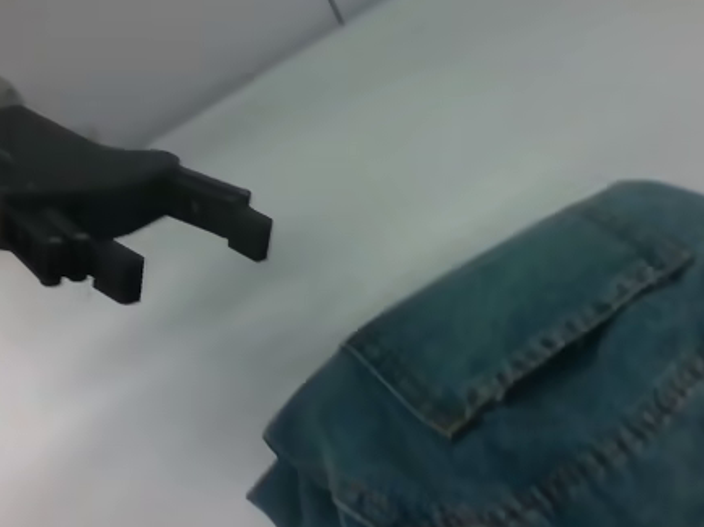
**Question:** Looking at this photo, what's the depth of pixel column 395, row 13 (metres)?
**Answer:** roughly 0.829 m

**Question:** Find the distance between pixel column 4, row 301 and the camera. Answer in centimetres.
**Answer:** roughly 72.7 cm

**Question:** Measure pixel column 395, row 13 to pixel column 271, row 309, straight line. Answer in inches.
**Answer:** roughly 14.6 in

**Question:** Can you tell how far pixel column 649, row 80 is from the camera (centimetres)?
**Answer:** roughly 56.5 cm

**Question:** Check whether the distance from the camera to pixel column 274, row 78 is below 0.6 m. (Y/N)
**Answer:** N

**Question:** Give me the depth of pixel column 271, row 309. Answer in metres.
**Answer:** roughly 0.556 m

